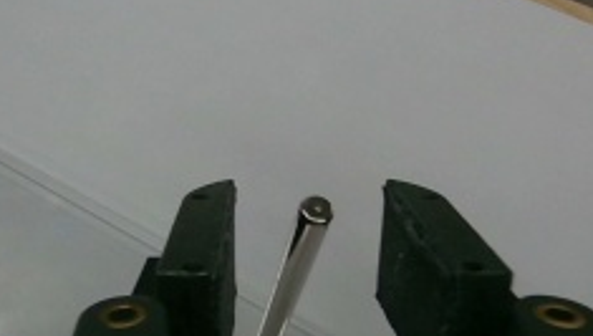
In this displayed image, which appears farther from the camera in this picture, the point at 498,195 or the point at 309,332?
the point at 498,195

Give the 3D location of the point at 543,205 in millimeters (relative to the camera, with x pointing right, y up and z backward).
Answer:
(88, -14, -200)

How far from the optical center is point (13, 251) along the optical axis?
0.490 feet

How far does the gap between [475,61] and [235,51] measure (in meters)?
0.108

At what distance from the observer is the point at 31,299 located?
14.1cm

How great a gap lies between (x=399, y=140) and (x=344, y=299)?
73 millimetres

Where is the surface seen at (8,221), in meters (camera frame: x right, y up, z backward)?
(-0.084, -0.016, -0.155)

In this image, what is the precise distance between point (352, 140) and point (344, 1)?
0.304ft

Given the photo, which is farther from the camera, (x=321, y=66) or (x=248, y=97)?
(x=321, y=66)

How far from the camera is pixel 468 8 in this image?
0.921 ft

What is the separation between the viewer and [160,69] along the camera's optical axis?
8.30 inches

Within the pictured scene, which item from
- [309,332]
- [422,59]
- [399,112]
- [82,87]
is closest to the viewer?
[309,332]

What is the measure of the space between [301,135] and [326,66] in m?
0.043

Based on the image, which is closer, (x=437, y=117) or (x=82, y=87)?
(x=82, y=87)

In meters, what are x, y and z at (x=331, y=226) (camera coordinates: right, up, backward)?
(0.011, -0.019, -0.176)

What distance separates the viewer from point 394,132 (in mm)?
211

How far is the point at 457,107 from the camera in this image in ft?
0.747

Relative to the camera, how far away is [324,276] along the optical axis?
163 mm

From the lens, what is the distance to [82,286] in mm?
146

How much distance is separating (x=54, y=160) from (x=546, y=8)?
0.253 metres

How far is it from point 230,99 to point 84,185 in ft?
0.211

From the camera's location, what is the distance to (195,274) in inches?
2.90

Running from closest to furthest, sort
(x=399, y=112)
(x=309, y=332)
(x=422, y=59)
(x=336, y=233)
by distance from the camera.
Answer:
(x=309, y=332) → (x=336, y=233) → (x=399, y=112) → (x=422, y=59)
